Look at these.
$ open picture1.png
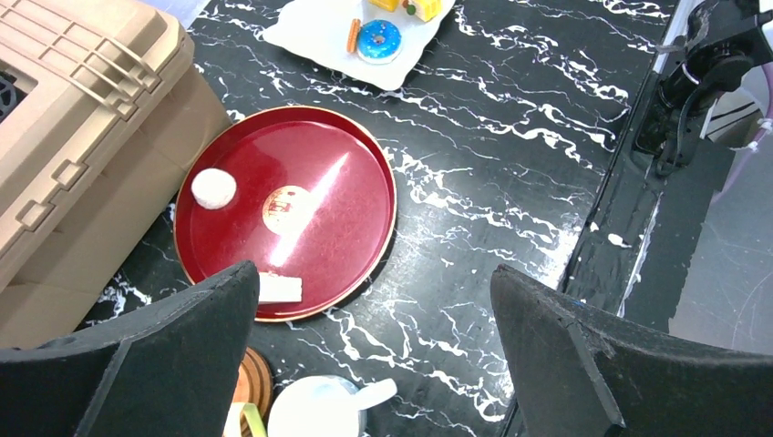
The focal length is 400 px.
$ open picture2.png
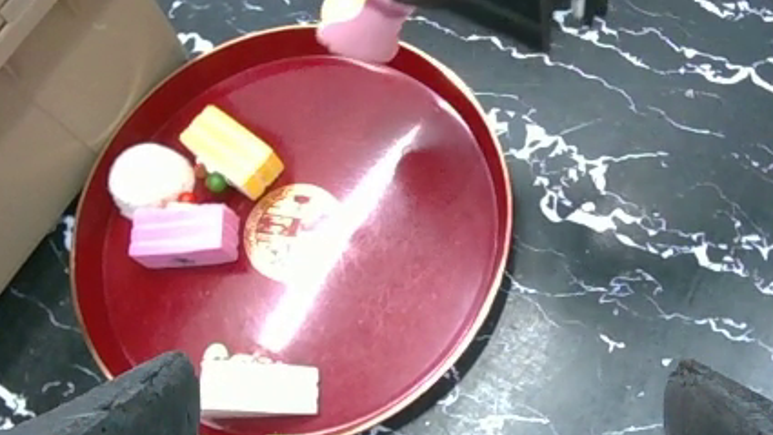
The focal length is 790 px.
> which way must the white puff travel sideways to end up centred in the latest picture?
right
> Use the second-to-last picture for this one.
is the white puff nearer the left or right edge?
left
